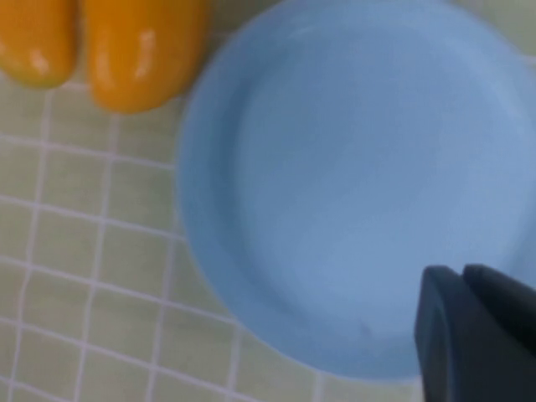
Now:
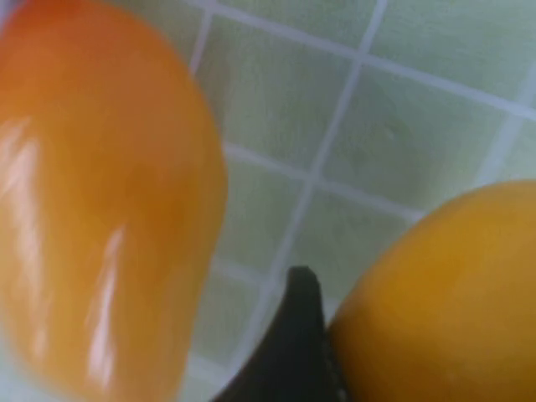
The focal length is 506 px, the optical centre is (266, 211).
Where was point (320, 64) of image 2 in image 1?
out of view
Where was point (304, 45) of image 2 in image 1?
out of view
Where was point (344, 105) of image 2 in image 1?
out of view
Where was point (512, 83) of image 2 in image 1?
out of view
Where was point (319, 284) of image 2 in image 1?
on the gripper
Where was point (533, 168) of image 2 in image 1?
out of view
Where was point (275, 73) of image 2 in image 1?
out of view
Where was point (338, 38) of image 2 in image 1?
out of view
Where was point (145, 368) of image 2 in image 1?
[50, 50]
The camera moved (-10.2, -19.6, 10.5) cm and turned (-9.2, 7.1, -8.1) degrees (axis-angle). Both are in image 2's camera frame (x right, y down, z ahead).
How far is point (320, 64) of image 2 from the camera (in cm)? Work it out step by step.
Match in image 1: out of view, so can't triangulate
Estimated depth ≈ 16.9 cm
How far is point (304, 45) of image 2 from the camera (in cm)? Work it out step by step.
Match in image 1: out of view, so can't triangulate
Estimated depth ≈ 17.0 cm
